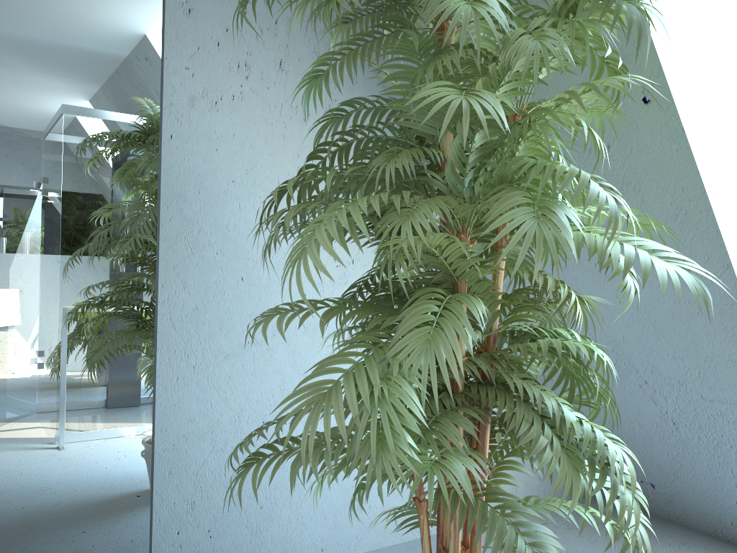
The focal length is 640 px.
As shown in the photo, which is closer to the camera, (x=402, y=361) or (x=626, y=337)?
(x=402, y=361)

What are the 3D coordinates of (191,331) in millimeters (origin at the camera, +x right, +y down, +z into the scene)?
(-593, 185, 2141)

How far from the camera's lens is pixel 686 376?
2310mm

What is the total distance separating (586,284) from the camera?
7.85ft

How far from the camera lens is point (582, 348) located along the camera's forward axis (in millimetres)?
1196

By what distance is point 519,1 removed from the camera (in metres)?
1.36

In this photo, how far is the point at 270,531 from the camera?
2.31 meters

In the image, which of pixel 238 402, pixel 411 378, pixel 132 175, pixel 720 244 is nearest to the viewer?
pixel 411 378

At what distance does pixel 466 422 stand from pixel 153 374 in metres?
1.27

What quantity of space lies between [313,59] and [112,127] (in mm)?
781

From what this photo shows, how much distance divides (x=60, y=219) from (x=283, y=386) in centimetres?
93

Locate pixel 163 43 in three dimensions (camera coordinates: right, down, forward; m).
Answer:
(-0.67, -0.76, 2.09)

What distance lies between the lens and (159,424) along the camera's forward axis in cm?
209

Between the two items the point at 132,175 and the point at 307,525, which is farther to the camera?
the point at 307,525

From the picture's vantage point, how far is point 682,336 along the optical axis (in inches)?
86.9

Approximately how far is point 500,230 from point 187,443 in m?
1.35

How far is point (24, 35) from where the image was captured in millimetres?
1871

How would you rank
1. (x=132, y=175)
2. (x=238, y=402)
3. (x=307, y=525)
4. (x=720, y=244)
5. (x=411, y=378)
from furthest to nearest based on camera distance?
(x=307, y=525) → (x=238, y=402) → (x=132, y=175) → (x=720, y=244) → (x=411, y=378)

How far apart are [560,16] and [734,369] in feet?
4.90

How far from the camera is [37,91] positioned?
6.20ft

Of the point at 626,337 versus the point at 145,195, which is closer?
the point at 145,195

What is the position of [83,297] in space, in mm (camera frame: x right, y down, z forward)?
(-879, 63, 1970)

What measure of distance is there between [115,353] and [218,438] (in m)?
0.46
